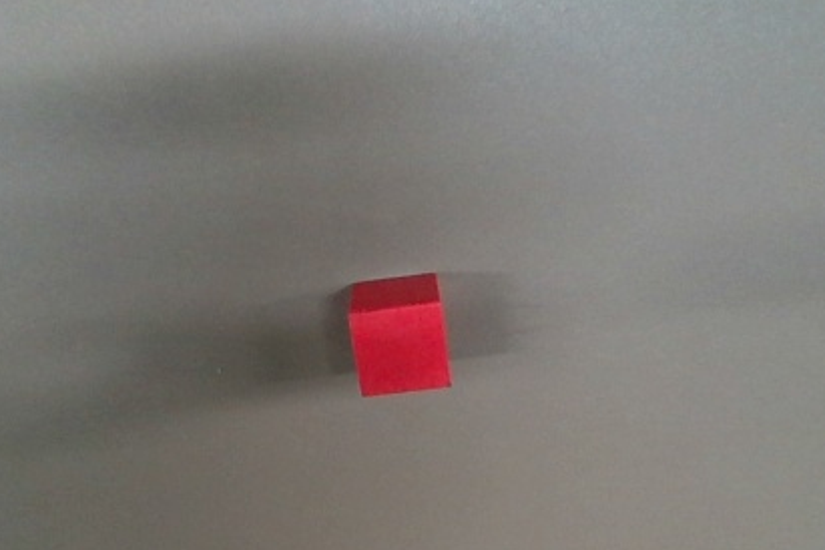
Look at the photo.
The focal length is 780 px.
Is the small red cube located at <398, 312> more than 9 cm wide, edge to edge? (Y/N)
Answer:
N.
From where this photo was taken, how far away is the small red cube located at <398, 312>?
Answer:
0.290 m.
